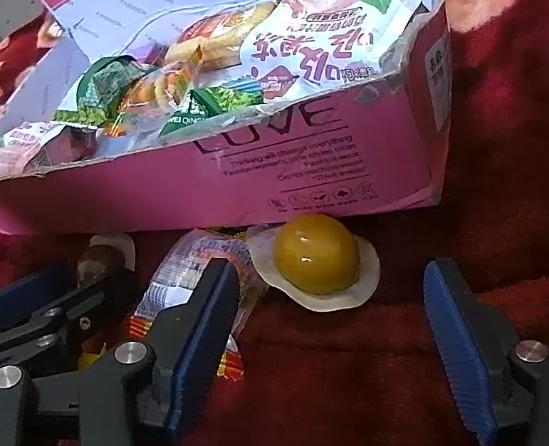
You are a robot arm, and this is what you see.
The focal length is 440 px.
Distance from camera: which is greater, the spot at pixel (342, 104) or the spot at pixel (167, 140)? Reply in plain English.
The spot at pixel (167, 140), I'd say.
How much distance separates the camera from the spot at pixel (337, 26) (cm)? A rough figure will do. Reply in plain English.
About 16 cm from the camera.
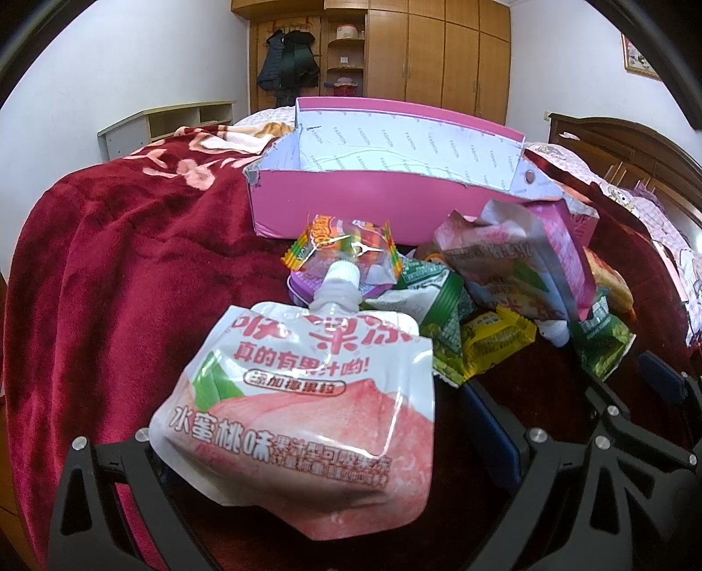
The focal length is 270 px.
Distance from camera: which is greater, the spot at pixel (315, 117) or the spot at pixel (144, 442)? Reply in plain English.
The spot at pixel (315, 117), I'd say.
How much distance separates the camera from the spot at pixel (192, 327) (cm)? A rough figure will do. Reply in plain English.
About 12 cm from the camera.
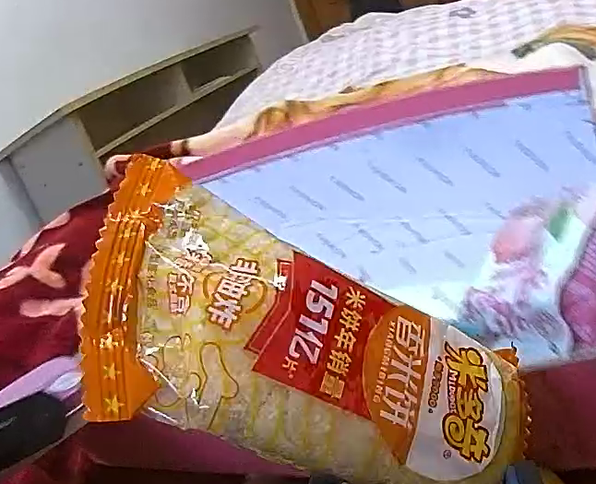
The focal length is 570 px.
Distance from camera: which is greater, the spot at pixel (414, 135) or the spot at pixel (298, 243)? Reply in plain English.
The spot at pixel (298, 243), I'd say.
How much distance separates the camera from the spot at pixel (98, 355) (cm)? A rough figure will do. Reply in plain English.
About 9 cm from the camera.
